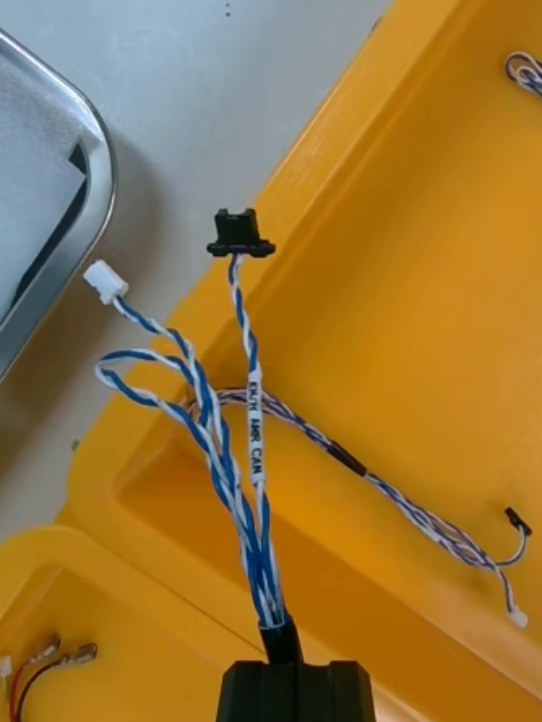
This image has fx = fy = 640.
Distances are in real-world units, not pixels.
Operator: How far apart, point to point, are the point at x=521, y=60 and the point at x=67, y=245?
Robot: 18.7 cm
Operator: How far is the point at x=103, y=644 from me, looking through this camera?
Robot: 29.6 cm
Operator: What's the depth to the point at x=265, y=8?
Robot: 25.2 cm
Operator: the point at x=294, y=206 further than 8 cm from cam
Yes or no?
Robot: yes
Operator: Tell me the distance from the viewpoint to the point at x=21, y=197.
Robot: 26.2 cm
